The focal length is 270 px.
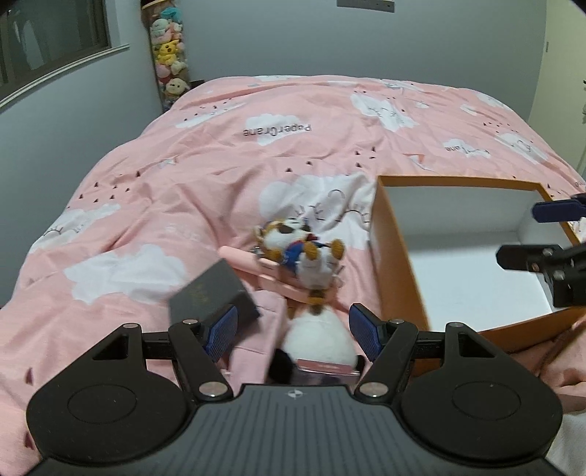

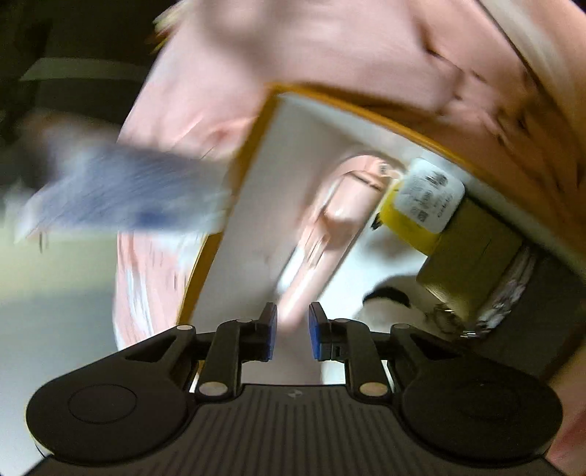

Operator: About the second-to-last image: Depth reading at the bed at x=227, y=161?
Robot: 49.4 centimetres
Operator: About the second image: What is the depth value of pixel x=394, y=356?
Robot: 8.4 centimetres
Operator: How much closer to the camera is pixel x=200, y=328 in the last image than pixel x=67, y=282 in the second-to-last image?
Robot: 4.4 centimetres
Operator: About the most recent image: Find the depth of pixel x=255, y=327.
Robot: 10.7 centimetres
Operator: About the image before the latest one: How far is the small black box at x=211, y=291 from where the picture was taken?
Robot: 22.5 centimetres
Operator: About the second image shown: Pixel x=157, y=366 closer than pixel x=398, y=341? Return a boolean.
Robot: true
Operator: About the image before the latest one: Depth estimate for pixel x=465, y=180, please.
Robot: 30.2 centimetres
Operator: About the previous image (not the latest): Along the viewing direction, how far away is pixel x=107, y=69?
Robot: 114.5 centimetres
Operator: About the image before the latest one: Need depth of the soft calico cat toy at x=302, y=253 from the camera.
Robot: 29.0 centimetres
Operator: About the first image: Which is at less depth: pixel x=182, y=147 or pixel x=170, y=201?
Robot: pixel x=170, y=201
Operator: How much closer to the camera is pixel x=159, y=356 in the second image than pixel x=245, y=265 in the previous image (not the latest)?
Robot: 28.7 centimetres
